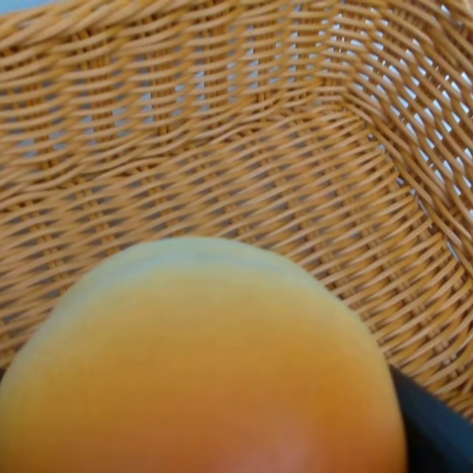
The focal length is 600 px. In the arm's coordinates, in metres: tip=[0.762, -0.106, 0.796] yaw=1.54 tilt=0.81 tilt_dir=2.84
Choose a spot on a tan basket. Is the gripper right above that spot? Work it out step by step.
Tan basket: pixel (320, 137)
Going straight down, the gripper lands at: (117, 420)
Gap right in the picture ≈ 0.088 m
Gap up in the picture ≈ 0.122 m
Picture right, in the arm's axes = (cos(yaw), sin(yaw)) = (cos(1.54), sin(1.54)) = (0.031, 1.000)
Picture up, in the arm's axes = (-sin(yaw), cos(yaw)) = (-1.000, 0.031)
Move = gap right × picture right + gap up × picture up = 0.088 × (0.031, 1.000) + 0.122 × (-1.000, 0.031) = (-0.119, 0.092) m
Target = tip + move = (0.762, -0.106) + (-0.119, 0.092) = (0.643, -0.014) m
Distance to move = √((-0.119)² + 0.092²) = 0.150 m
Lined up (within 0.02 m)? 0.150 ≥ 0.02, so no
